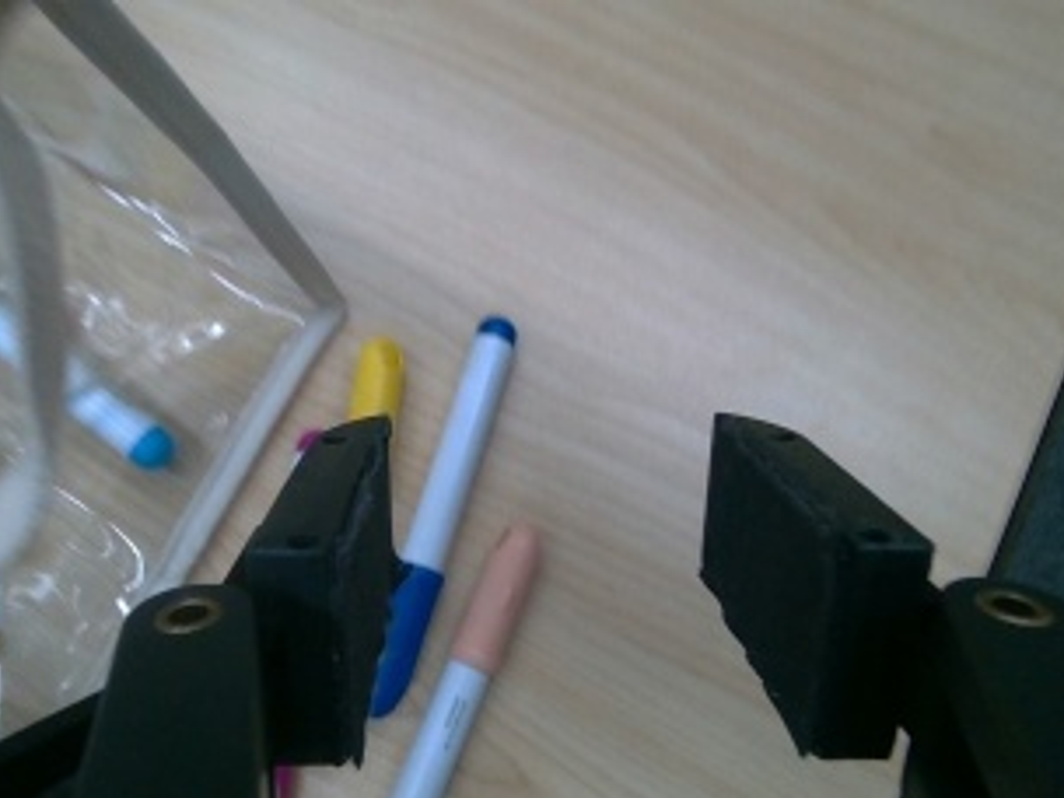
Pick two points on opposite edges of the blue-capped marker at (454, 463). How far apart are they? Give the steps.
Actual span: about 13.4 cm
Endpoints: (375, 716), (500, 319)
Span in pixels = sqrt((500 - 375)^2 + (716 - 319)^2) = 416 px
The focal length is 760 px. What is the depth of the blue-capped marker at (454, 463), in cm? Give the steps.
Distance = focal length * actual span / span in pixels = 760 * 13.4 / 416 = 24.5 cm
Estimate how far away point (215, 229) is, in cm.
28.6
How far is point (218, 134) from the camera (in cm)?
17.8
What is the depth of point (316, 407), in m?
0.266
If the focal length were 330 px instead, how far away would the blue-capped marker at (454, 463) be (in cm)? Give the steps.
Distance = focal length * actual span / span in pixels = 330 * 13.4 / 416 = 10.6 cm
